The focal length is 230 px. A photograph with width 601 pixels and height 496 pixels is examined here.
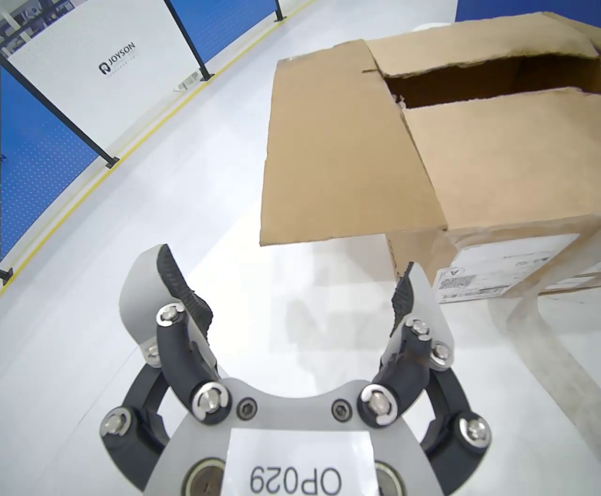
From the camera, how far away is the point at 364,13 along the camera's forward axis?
228.4cm

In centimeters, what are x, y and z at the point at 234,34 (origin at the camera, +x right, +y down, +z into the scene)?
(-67.1, -256.8, 250.5)

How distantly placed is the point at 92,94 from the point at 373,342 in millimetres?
2843

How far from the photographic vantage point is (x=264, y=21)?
2.687 metres

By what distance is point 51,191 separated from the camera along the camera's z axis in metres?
1.897

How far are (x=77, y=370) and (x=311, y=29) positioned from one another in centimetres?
372.0

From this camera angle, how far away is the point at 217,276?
1.156ft

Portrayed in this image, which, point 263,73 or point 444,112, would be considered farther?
point 263,73

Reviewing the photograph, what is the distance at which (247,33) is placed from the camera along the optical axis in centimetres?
260.3

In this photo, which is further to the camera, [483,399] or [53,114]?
[53,114]

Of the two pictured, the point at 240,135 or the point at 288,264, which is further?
the point at 240,135

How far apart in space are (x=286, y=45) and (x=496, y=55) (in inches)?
120.38

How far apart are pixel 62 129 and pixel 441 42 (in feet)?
9.037

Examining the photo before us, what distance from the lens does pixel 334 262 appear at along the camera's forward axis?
1.022 feet

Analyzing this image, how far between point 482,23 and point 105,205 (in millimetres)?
2430

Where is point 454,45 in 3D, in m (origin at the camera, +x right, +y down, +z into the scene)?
(0.177, -0.225, 0.221)

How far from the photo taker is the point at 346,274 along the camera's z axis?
0.299 m

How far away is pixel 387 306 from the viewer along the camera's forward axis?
26.6cm

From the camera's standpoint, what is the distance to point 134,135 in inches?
87.84

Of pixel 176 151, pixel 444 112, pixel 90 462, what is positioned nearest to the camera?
pixel 444 112

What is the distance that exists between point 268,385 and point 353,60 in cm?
37.9

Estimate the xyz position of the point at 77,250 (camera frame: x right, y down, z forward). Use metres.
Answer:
(-1.650, -0.017, 1.649)

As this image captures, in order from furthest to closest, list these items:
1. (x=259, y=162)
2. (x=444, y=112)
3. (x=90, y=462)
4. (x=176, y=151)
(x=176, y=151) > (x=259, y=162) > (x=90, y=462) > (x=444, y=112)
